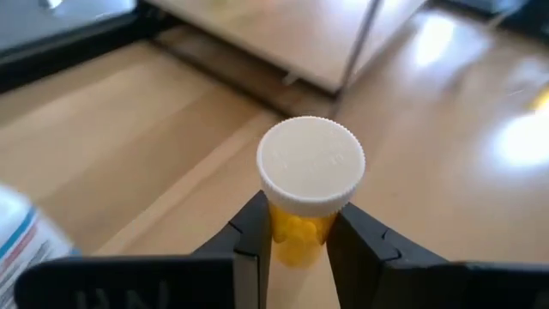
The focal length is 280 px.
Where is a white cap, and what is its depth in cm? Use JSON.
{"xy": [311, 159], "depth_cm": 7.1}
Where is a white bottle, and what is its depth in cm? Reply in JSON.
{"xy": [35, 243], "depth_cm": 8.9}
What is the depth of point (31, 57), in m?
0.207
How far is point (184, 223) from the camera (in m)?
0.161
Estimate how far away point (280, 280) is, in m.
0.148
